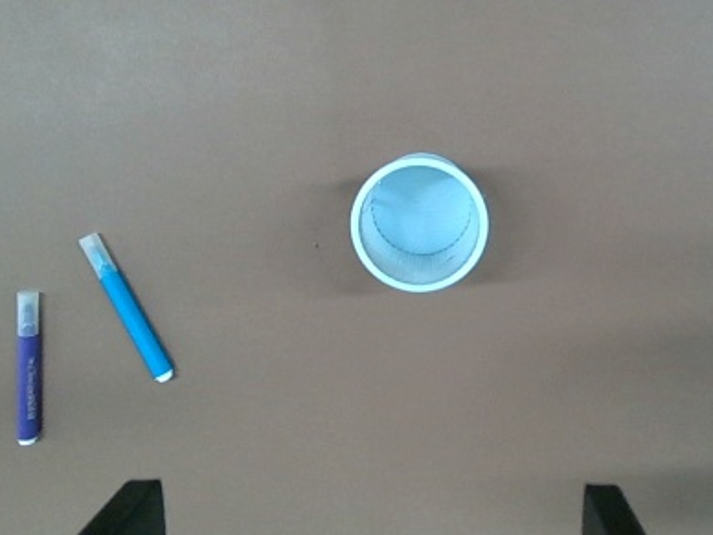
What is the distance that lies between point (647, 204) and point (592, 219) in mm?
45

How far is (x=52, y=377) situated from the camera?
0.627 metres

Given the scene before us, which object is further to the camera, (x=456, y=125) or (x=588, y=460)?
(x=588, y=460)

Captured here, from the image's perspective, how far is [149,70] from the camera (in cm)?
56.2

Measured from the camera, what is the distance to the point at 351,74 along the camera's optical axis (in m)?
0.544

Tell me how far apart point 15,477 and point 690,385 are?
58.1 cm

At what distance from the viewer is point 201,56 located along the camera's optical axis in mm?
554

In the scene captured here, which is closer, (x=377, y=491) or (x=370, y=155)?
(x=370, y=155)

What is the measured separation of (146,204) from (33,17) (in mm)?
164

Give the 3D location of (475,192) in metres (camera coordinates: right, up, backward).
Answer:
(0.077, 0.049, -0.452)

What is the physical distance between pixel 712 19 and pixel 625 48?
0.223 feet

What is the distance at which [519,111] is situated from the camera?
1.754 ft

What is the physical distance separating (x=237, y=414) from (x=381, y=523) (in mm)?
155

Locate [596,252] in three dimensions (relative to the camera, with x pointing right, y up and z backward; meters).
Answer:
(0.191, 0.012, -0.550)

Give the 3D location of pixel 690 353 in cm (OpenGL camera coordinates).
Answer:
(27.3, -7.1, -55.9)

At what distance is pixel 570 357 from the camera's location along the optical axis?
0.571 m

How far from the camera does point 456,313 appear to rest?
1.883ft

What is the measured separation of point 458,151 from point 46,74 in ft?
1.068

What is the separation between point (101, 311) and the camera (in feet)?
1.996

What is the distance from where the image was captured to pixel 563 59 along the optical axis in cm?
52.2

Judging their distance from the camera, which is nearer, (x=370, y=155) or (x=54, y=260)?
(x=370, y=155)
